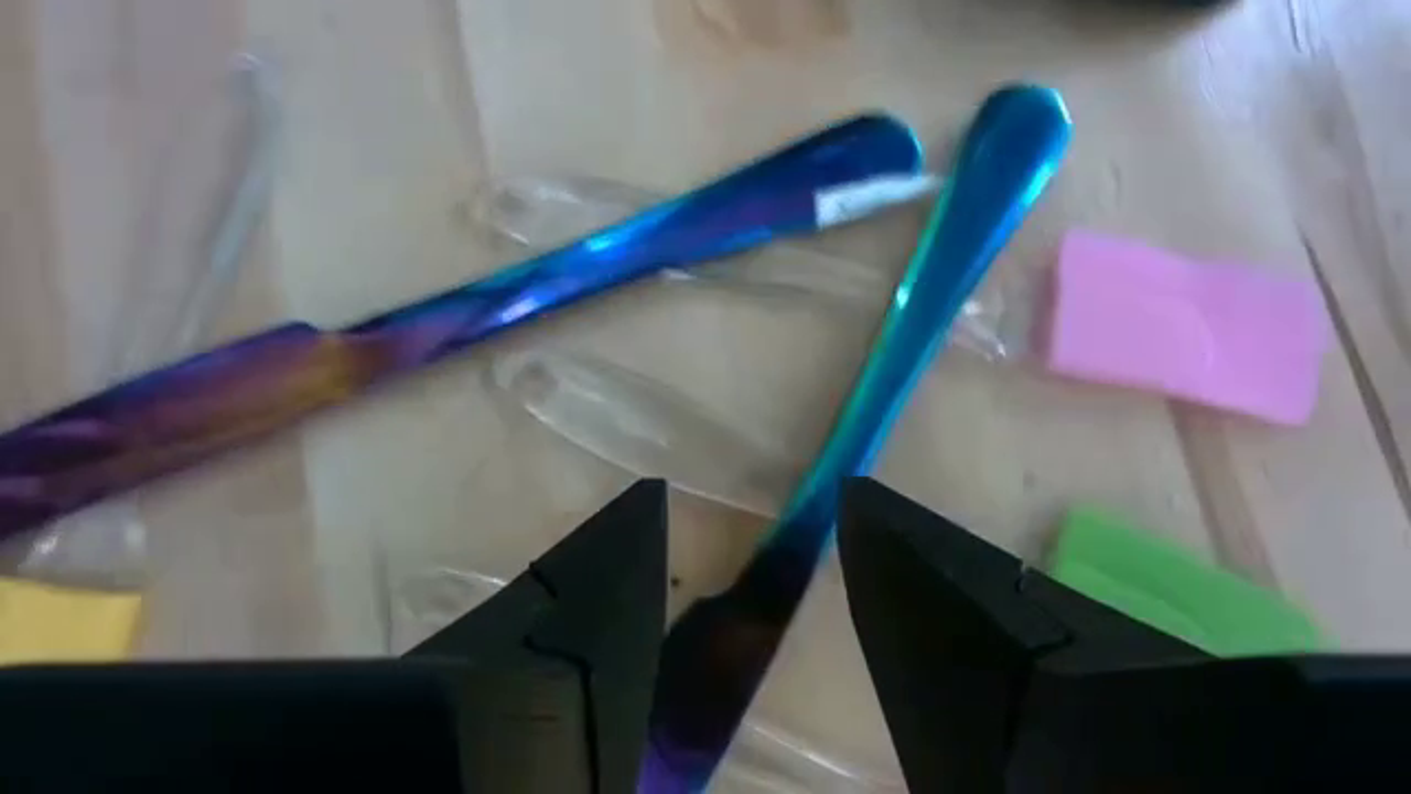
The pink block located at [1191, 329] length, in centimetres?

Approx. 6.0 centimetres.

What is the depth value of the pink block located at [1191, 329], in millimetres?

Approx. 150 millimetres.

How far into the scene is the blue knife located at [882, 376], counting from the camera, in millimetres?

Approx. 146 millimetres.

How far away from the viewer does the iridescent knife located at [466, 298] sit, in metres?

Approx. 0.144 metres.

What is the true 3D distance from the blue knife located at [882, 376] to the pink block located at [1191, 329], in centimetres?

Approx. 6.8 centimetres.

